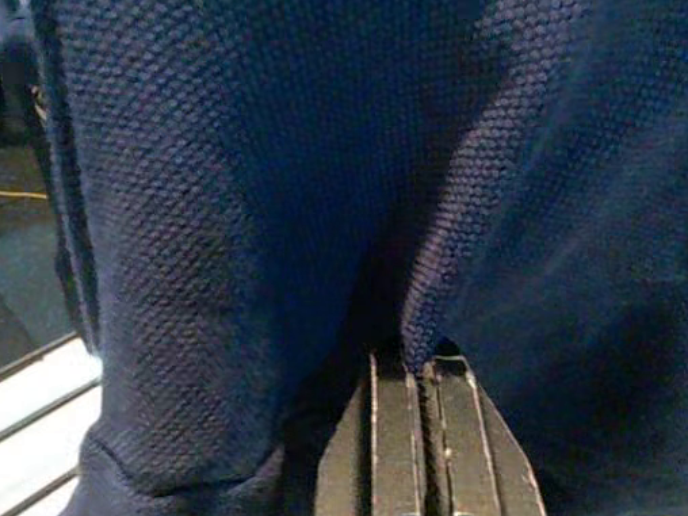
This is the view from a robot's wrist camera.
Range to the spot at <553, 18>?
6.4 centimeters

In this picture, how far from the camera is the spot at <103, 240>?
7.5 centimeters

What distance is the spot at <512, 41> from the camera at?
6.9 centimeters

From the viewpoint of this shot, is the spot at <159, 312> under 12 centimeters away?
yes

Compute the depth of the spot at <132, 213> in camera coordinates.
7.2 centimeters

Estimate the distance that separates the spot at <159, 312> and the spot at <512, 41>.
6.0 centimeters

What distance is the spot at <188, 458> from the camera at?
8.9 centimeters

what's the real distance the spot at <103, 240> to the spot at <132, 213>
0.7 centimeters

